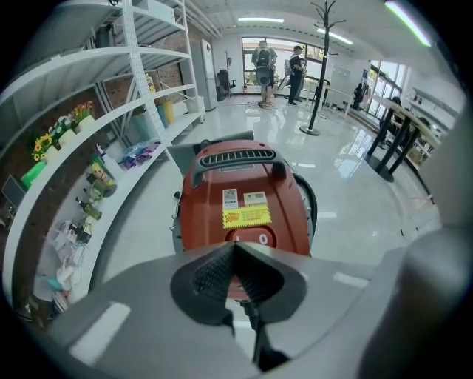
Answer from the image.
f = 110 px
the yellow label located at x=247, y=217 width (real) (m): 0.023
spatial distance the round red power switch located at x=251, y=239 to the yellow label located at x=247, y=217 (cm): 2.7
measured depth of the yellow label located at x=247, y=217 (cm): 13.6
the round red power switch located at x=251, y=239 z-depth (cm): 12.6
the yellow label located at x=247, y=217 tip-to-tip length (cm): 5.9
